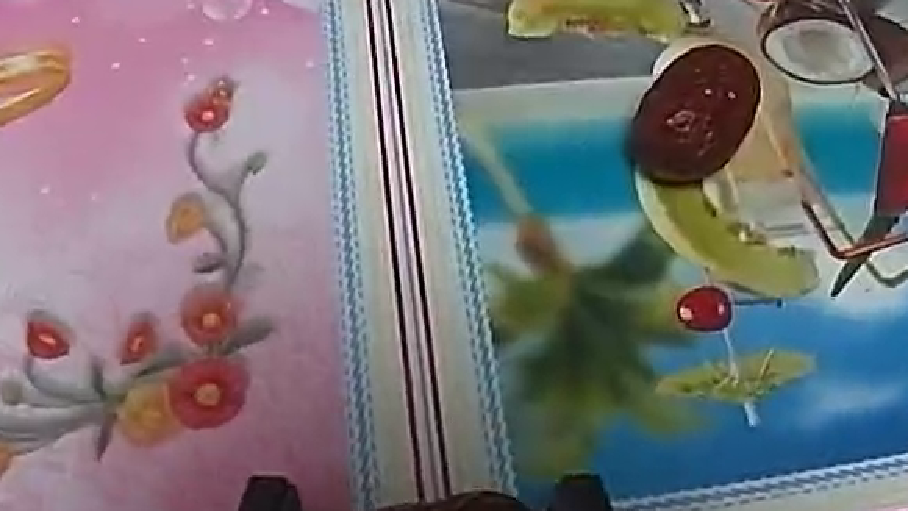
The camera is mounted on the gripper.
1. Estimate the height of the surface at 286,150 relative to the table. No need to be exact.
~0 inches.
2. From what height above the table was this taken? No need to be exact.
~5 inches.
